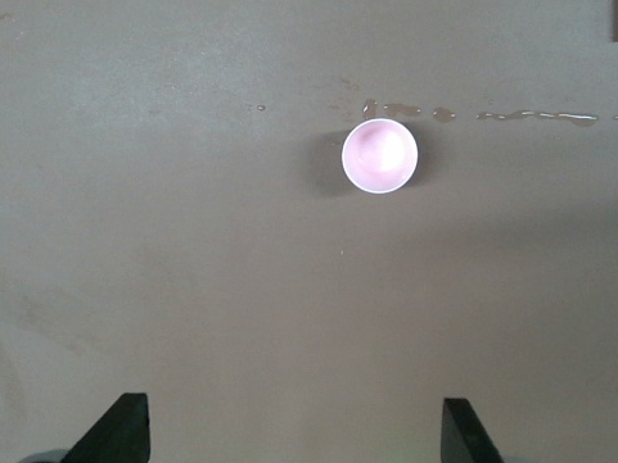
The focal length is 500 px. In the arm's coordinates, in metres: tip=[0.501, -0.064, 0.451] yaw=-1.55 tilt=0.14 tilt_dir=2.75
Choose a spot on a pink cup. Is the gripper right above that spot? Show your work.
Pink cup: pixel (379, 155)
Spot straight below the gripper: (340, 207)
Offset right in the image ≈ 0.047 m
Offset up in the image ≈ 0.063 m
Image right, in the arm's axes = (cos(yaw), sin(yaw)) = (cos(-1.55), sin(-1.55)) = (0.021, -1.000)
Image up, in the arm's axes = (-sin(yaw), cos(yaw)) = (1.000, 0.021)
Move = offset right · image right + offset up · image up = 0.047 · (0.021, -1.000) + 0.063 · (1.000, 0.021) = (0.064, -0.046) m
New position = tip + move = (0.501, -0.064) + (0.064, -0.046) = (0.565, -0.110) m
Length of the move = √(0.064² + (-0.046)²) = 0.079 m
Lined up (within 0.02 m)? 0.079 ≥ 0.02, so no
